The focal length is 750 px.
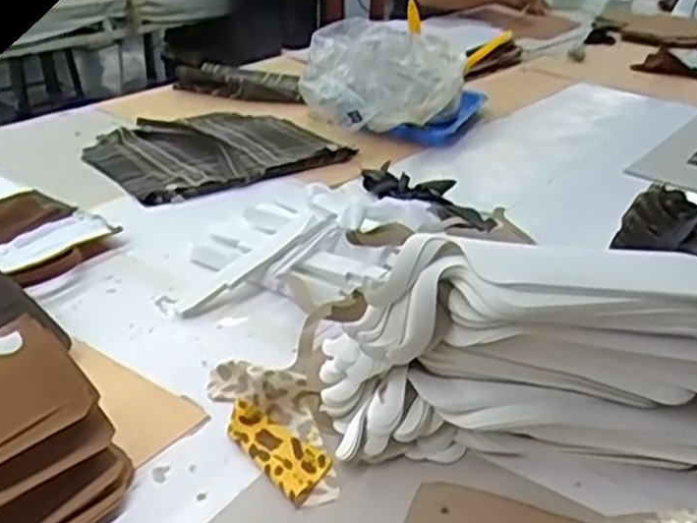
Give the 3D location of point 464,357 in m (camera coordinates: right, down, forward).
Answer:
(0.093, 0.077, 0.595)

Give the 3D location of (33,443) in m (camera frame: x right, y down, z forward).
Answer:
(-0.221, 0.128, 0.530)

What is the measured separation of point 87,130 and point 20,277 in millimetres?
479

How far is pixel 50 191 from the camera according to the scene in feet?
3.38

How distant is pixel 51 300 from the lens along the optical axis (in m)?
0.78

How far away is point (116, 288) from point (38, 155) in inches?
16.42

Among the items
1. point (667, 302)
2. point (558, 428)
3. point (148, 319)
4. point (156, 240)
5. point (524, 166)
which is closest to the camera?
point (667, 302)

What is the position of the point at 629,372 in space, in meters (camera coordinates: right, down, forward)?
(0.215, 0.085, 0.565)

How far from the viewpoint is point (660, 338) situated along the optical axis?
1.809 ft

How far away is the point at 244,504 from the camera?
0.56 metres

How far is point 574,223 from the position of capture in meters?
1.37

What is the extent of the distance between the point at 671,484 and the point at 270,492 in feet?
1.04

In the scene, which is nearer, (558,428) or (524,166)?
(558,428)

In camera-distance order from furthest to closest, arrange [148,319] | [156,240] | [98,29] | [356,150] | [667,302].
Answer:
[98,29], [356,150], [156,240], [148,319], [667,302]

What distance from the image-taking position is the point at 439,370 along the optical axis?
0.61 meters

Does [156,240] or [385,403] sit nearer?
[385,403]

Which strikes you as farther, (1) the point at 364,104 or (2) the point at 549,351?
(1) the point at 364,104

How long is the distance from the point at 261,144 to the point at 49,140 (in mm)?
329

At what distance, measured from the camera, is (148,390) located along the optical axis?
672 millimetres

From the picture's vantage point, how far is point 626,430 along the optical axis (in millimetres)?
582

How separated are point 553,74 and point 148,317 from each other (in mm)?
1253

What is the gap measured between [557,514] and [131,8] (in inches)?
88.89

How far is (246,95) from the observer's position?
1.37 m
